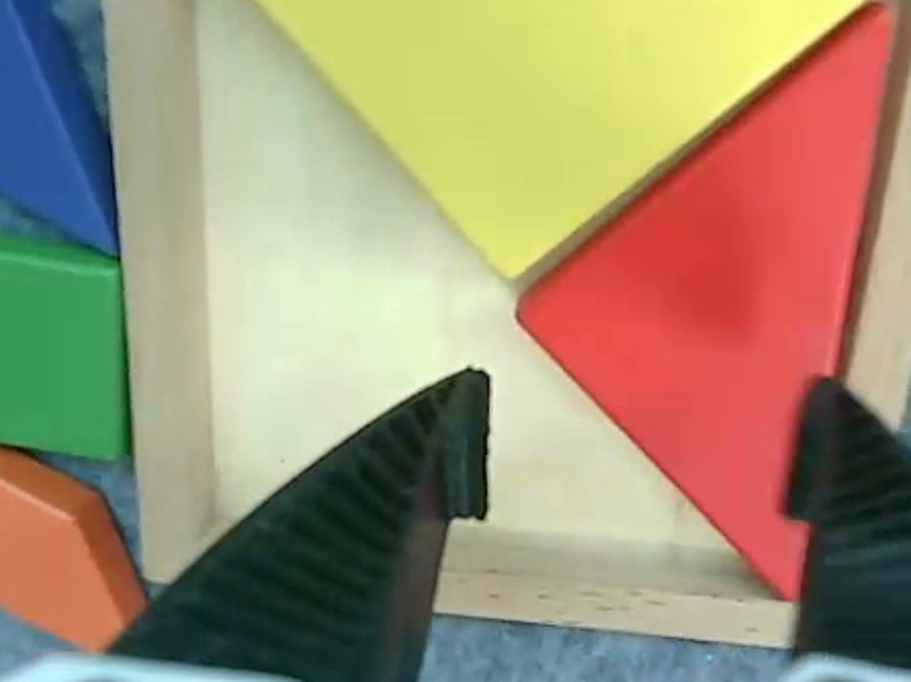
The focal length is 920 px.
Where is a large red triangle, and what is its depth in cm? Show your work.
Position in the image: (697, 316)
Opposite edges: (571, 256), (845, 304)
Size in pixels = √((845 - 571)² + (304 - 256)²) = 278 px
Physical size ≈ 4.2 cm
Depth = focal length × physical size / size in pixels = 920 × 4.2 / 278 = 13.9 cm
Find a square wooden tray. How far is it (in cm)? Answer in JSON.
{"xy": [224, 379], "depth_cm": 15.5}
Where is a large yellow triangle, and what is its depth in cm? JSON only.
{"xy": [533, 70], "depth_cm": 13.1}
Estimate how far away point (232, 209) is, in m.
0.147
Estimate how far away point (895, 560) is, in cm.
8.9
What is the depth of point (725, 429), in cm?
14.6
